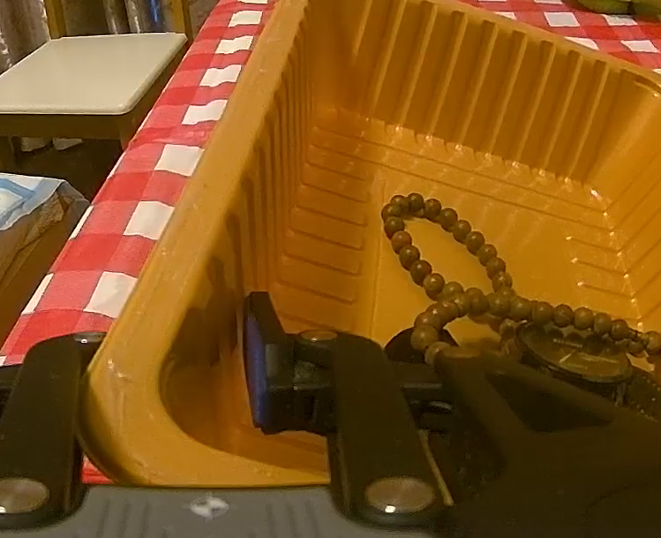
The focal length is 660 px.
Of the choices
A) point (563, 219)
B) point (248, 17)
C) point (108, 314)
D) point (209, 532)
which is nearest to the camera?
point (209, 532)

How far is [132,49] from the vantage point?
1377 mm

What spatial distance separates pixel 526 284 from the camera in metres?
0.268

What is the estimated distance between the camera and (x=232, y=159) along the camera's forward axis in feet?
0.523

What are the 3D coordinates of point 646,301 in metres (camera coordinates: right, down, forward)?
(0.141, 0.020, 0.270)

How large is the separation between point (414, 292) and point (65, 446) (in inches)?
7.37

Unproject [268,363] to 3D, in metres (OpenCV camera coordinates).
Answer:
(-0.009, 0.015, 0.102)

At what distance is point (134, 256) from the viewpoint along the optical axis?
305 millimetres

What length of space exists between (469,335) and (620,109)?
174 mm

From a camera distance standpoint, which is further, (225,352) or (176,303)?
(225,352)

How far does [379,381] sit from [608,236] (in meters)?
0.261

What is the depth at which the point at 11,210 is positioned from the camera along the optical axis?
0.810m

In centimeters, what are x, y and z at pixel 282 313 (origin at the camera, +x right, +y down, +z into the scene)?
(-1.5, 1.5, 21.8)

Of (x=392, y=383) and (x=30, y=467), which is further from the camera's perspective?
(x=392, y=383)

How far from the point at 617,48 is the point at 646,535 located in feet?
1.636

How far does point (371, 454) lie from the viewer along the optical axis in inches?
2.92

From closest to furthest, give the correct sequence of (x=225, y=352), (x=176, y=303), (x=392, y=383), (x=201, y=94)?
(x=392, y=383), (x=176, y=303), (x=225, y=352), (x=201, y=94)

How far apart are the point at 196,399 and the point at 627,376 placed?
0.146 metres

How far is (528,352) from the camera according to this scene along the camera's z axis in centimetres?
22.0

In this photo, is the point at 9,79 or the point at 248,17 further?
the point at 9,79

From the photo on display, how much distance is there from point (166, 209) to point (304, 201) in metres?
0.103

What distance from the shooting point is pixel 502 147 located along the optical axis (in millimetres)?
333

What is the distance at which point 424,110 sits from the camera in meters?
0.326
